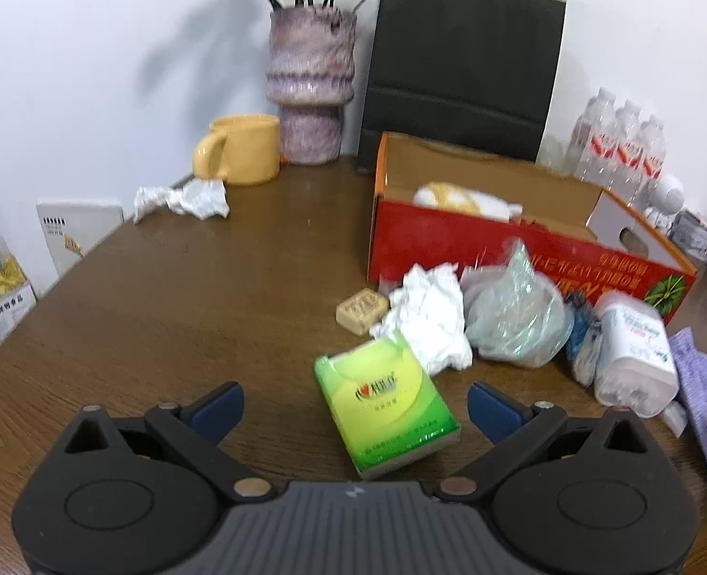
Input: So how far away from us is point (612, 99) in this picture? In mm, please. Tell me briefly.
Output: Point (612, 99) lies at roughly 414 mm from the camera.
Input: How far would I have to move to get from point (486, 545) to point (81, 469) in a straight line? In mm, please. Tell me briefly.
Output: The 3D distance between point (486, 545) and point (81, 469) comes to 79 mm.
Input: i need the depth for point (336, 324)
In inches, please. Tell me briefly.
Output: Point (336, 324) lies at roughly 9.2 in from the camera.
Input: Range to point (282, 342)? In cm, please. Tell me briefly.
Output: The range from the camera to point (282, 342) is 21.7 cm.
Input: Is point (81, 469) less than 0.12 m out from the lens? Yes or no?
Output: Yes.
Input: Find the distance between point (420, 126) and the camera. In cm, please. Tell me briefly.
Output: From the viewpoint of this photo, point (420, 126) is 44.9 cm away.
